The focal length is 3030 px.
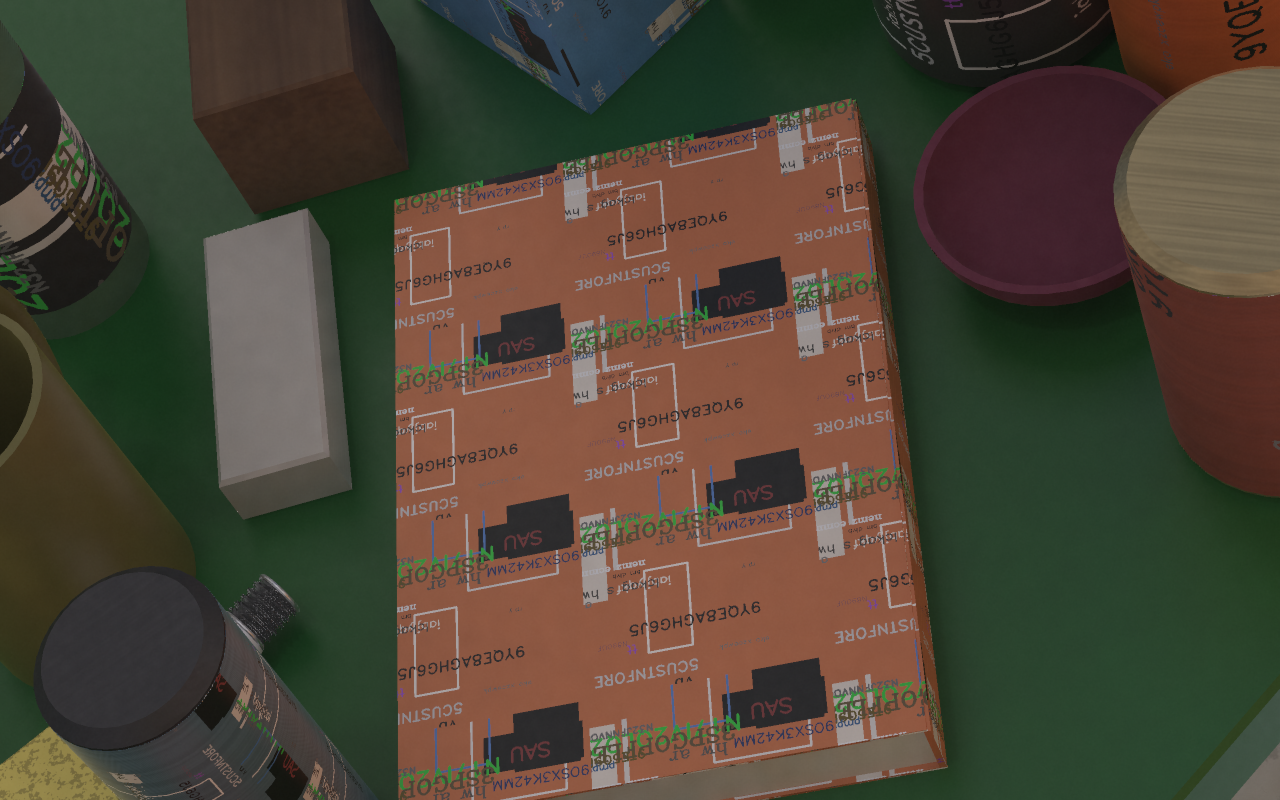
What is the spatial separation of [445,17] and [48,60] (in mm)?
154

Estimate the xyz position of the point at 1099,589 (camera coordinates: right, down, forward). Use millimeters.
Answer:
(130, 54, 860)

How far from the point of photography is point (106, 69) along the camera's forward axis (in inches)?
42.70

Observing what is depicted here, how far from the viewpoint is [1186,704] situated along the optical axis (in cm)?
83.3

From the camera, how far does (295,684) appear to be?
0.919 m

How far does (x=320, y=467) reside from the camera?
939 millimetres

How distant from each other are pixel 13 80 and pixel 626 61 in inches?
7.90

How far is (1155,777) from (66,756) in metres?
0.315

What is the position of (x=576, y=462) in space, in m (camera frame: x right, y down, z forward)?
(-0.019, 0.019, 0.904)

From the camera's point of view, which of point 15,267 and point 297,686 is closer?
point 297,686

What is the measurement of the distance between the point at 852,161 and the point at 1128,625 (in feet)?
0.579

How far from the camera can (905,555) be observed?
0.855 metres

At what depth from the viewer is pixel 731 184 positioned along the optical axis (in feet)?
3.100

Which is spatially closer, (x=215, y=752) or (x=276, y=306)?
(x=215, y=752)

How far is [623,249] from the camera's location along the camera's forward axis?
0.943m

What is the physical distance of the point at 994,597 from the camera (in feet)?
2.848

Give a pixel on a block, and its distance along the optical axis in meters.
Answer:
(295, 95), 0.980 meters
